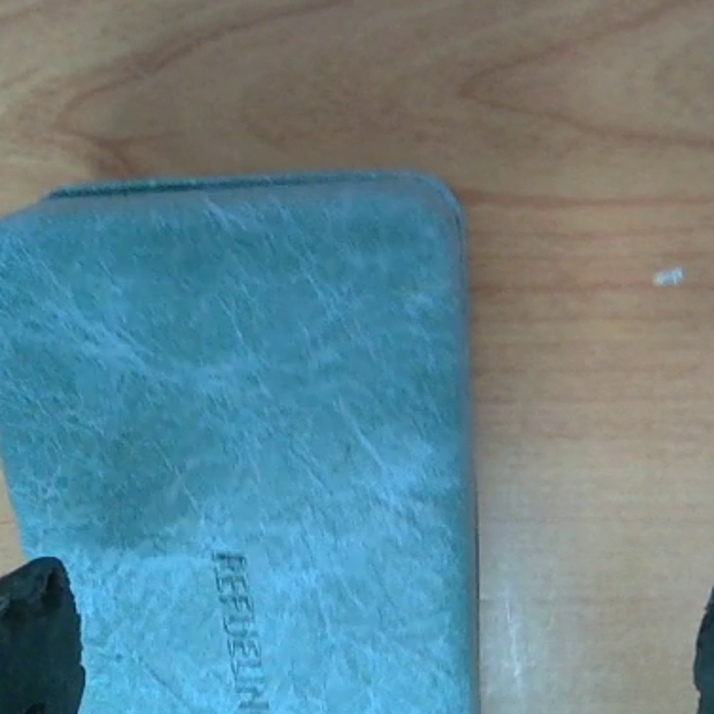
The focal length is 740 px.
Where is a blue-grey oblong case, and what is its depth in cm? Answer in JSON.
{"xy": [224, 362], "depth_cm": 9.4}
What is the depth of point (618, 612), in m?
0.138
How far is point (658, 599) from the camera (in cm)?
13.7
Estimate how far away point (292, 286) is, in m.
0.091
